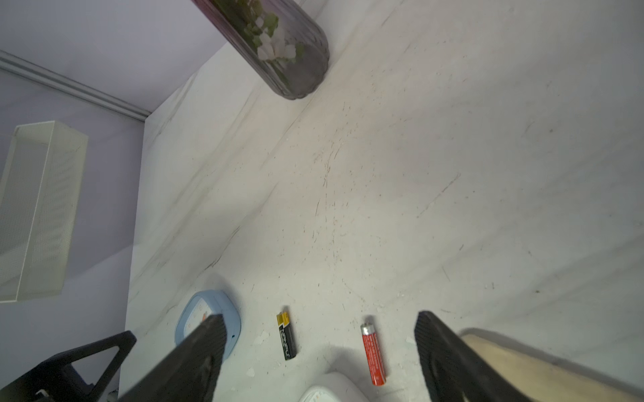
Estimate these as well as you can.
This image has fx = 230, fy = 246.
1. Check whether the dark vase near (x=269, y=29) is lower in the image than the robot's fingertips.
No
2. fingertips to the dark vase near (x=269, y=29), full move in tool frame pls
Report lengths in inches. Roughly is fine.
2 in left, 5 in up, 9 in forward
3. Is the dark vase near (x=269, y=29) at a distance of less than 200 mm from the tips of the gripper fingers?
No
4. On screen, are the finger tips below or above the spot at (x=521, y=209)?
Below
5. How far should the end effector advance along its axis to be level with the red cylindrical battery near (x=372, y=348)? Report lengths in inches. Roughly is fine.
~3 in
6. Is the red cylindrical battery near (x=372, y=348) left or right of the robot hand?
Right
